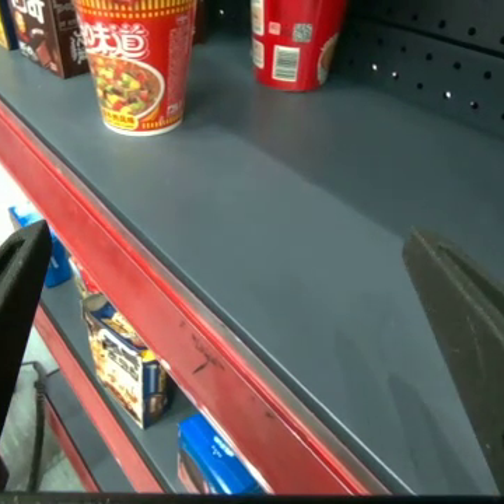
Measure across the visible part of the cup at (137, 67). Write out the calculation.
Physical span ~ 7.8 cm
Endpoints: (90, 67), (188, 67)
Span in pixels = 188 - 90 = 98 px
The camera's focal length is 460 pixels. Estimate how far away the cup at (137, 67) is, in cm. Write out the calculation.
Depth = focal length * physical span / span in pixels = 460 * 7.8 / 98 = 36.6 cm
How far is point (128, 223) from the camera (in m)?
0.31
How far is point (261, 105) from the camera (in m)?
0.43
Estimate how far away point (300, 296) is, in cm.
26.2
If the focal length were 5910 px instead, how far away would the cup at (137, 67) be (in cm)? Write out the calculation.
Depth = focal length * physical span / span in pixels = 5910 * 7.8 / 98 = 470.4 cm
